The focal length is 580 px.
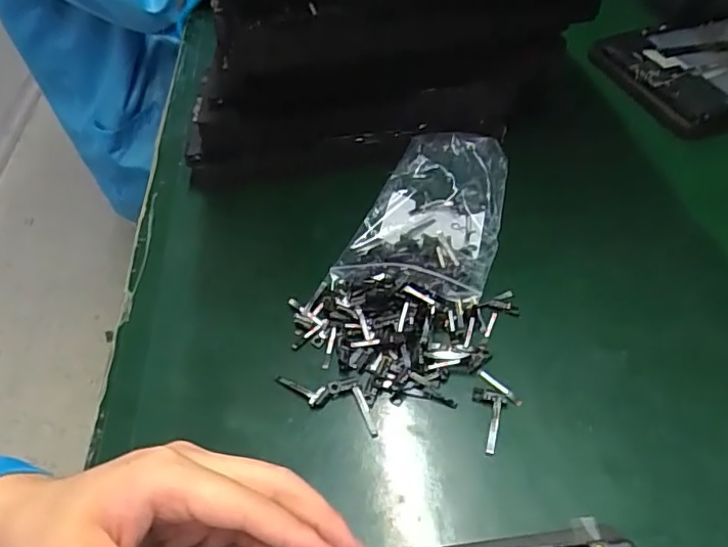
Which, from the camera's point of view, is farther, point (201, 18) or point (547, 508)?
point (201, 18)

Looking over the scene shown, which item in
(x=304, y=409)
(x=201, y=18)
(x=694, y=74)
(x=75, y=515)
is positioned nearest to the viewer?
(x=75, y=515)

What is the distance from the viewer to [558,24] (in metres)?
0.42

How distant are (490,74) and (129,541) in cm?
38.5

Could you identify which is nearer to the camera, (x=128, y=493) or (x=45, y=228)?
(x=128, y=493)

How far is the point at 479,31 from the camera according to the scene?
407 millimetres

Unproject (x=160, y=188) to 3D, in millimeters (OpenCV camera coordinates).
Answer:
(-166, -69, 471)

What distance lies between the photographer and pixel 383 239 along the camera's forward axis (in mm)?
391

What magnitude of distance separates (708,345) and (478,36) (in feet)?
0.82

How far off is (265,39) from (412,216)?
15.6 cm

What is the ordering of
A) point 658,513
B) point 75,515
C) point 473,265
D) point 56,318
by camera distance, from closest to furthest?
point 75,515 < point 658,513 < point 473,265 < point 56,318

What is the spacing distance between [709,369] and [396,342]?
6.69 inches

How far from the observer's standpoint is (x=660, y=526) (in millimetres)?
269

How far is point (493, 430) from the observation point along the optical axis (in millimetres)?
305

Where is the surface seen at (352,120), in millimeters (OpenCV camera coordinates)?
(-9, -116, 440)

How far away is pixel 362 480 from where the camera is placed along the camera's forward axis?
294mm

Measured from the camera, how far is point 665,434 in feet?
0.97

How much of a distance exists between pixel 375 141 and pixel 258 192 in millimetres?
101

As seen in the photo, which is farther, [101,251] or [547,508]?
[101,251]

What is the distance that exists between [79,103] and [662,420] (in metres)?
0.91

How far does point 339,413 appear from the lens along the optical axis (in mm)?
319

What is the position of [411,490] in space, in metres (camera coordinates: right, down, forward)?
(0.023, 0.107, 0.287)

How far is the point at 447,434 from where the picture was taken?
1.004ft
